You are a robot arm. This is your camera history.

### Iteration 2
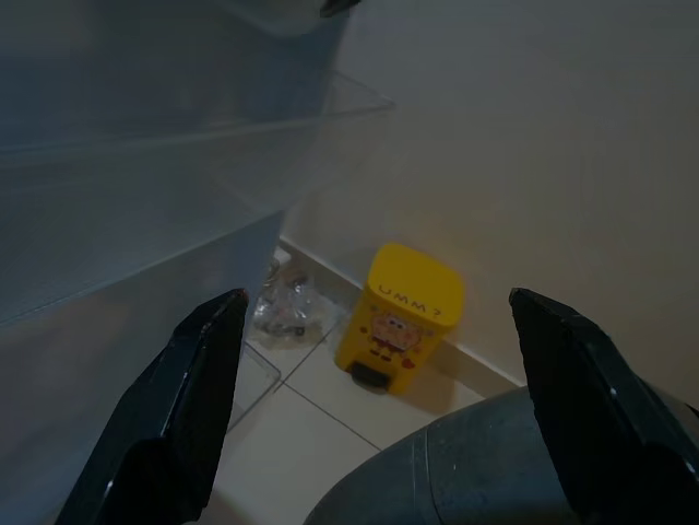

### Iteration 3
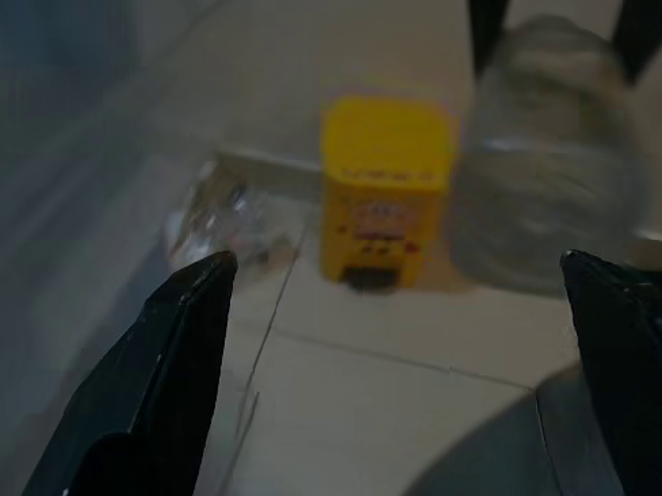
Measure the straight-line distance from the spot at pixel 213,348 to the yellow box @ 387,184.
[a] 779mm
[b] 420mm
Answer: [a] 779mm
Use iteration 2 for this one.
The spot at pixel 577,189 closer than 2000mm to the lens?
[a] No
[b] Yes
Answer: [b] Yes
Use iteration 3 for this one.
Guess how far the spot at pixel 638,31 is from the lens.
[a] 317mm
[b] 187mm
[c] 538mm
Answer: [b] 187mm
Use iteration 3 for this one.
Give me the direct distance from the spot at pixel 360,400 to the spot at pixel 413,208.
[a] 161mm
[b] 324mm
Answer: [b] 324mm
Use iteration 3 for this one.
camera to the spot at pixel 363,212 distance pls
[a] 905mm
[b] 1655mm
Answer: [a] 905mm
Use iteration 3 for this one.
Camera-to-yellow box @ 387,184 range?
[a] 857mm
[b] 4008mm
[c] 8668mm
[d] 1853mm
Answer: [a] 857mm
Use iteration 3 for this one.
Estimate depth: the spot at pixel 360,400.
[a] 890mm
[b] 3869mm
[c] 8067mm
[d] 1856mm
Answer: [a] 890mm
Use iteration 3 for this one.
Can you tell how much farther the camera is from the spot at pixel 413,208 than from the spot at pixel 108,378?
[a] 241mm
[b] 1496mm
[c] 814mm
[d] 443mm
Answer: [c] 814mm
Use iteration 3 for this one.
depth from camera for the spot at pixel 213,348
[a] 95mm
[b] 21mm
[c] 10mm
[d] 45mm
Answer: [a] 95mm
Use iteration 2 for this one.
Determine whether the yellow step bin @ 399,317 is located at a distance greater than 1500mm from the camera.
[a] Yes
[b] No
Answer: [b] No
